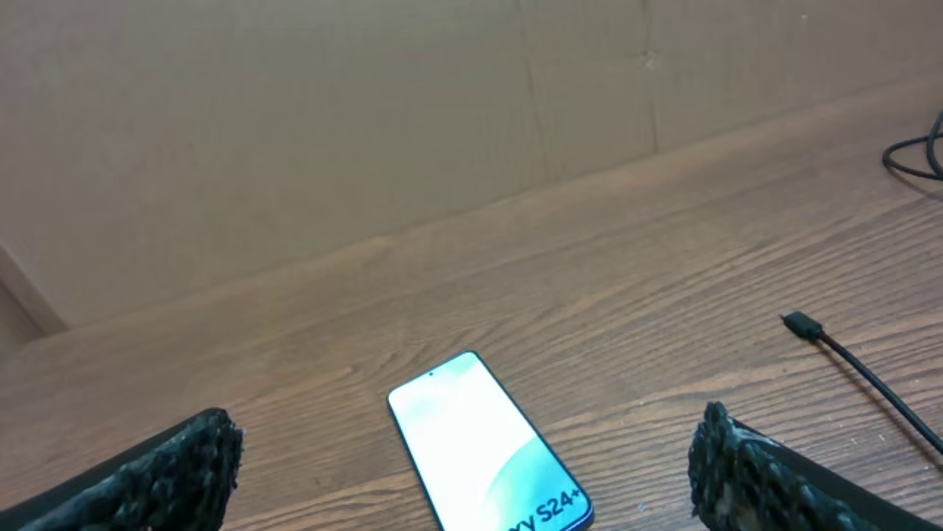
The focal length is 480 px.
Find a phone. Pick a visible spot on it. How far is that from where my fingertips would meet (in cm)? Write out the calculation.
Where the fingertips would meet: pixel (468, 436), depth ≈ 9.5 cm
Phone: pixel (498, 484), depth ≈ 26.5 cm
Ahead = object depth - fingertip depth = 26.5 - 9.5 = 17.0 cm
Right of the fingertips ≈ 1.5 cm
Down from the fingertips ≈ 8.7 cm
Total distance = √(ahead² + right² + down²) = √(17.0² + 1.5² + 8.7²) = 19.2 cm
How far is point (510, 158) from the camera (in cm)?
60.8
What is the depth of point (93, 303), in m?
0.621
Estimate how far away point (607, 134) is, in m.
0.611
